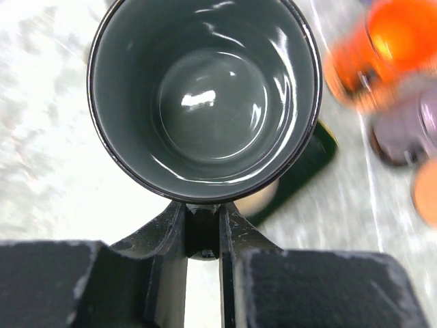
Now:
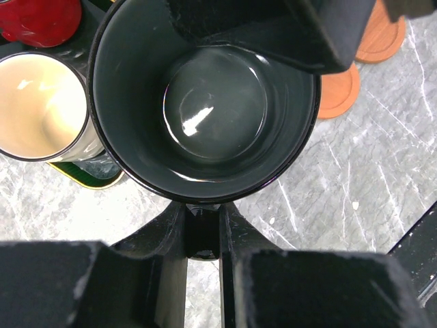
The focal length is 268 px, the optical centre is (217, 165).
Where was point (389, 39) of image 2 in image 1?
out of view
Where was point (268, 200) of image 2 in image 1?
hidden
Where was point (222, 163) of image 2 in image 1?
moved
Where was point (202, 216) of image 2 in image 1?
on the gripper
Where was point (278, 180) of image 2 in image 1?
hidden
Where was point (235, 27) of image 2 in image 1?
moved
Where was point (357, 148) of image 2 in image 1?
out of view
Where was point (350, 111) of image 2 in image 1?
out of view
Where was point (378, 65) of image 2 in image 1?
out of view
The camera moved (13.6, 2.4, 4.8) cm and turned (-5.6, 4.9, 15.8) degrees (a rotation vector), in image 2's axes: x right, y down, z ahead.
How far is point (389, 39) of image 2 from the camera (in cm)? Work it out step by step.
Match in image 1: out of view, so can't triangulate
Depth by eye ~ 32.5 cm
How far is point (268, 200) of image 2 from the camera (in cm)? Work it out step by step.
Match in image 1: hidden, so can't triangulate
Depth by eye ~ 31.7 cm
